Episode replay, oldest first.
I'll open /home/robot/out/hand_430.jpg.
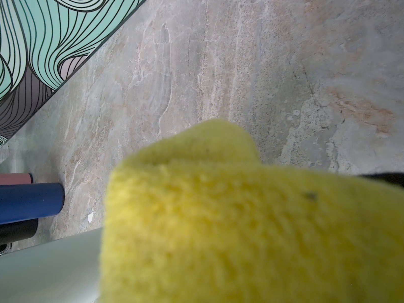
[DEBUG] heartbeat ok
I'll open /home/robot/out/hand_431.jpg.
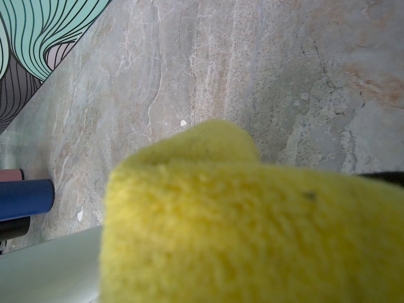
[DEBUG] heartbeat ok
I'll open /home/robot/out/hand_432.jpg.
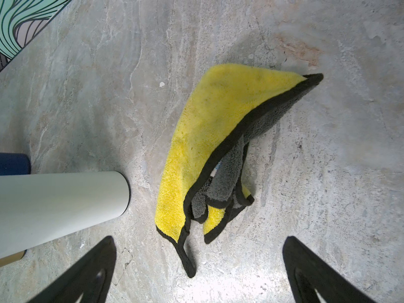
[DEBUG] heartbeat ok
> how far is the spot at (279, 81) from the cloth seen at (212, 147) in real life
approx. 7.4cm
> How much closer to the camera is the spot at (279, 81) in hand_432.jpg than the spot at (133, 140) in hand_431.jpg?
9.2cm
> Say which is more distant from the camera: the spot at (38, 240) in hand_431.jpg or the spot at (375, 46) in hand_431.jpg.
the spot at (38, 240) in hand_431.jpg
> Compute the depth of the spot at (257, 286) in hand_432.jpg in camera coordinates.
approx. 18.4cm
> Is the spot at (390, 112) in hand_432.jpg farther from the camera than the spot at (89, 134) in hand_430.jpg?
no
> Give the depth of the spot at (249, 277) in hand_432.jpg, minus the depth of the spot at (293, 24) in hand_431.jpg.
3.4cm
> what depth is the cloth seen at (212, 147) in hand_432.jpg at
approx. 14.7cm
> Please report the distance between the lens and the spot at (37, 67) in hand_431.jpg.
approx. 41.4cm
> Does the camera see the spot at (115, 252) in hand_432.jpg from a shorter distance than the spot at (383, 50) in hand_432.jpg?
yes
